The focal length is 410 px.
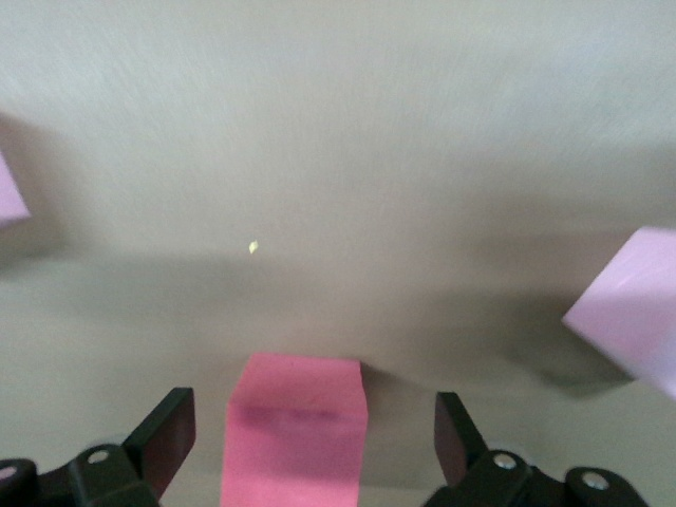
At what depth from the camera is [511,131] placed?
0.679 ft

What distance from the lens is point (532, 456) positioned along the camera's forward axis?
23.5 cm

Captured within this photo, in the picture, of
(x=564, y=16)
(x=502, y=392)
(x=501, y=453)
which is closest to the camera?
(x=501, y=453)

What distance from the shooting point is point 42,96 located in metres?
0.205

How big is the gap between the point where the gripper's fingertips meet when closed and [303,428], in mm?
12

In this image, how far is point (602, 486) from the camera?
9.3 centimetres

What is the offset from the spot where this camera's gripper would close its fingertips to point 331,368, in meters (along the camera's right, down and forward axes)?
(0.005, -0.005, 0.050)

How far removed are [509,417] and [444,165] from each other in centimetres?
14.6

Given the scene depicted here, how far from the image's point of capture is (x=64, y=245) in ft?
0.712

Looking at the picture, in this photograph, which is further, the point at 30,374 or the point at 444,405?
the point at 30,374

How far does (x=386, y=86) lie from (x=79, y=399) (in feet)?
0.789

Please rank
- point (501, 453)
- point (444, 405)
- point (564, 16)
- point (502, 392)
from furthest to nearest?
point (502, 392) > point (564, 16) > point (444, 405) > point (501, 453)

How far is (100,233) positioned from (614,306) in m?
0.263

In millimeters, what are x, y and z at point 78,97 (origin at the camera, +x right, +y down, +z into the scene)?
(-133, -81, 205)

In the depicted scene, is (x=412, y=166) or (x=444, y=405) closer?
(x=444, y=405)

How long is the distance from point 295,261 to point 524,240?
122 millimetres

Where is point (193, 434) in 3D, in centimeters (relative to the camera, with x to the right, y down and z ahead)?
(-5.5, 6.6, 15.2)

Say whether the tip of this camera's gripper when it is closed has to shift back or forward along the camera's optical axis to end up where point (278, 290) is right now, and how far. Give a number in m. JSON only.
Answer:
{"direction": "forward", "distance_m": 0.056}

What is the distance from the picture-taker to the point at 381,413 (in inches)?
9.06

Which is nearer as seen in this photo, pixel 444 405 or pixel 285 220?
pixel 444 405

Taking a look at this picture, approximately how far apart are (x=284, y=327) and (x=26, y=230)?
0.146m

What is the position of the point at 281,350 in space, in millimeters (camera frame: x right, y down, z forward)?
(-33, 51, 225)

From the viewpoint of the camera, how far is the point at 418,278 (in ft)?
0.718

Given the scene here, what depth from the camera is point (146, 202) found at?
21.3cm

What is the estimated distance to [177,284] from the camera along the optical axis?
220mm

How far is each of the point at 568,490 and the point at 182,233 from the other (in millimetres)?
195

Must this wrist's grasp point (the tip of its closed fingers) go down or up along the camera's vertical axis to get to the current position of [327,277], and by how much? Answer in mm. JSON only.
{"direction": "up", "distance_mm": 52}
